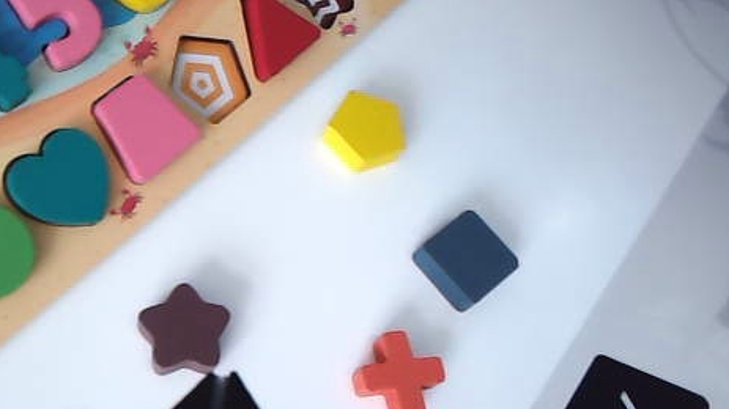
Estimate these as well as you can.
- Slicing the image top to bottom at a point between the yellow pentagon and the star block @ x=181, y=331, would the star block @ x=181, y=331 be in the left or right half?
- left
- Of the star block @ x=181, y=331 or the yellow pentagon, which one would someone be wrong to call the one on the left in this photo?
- the yellow pentagon
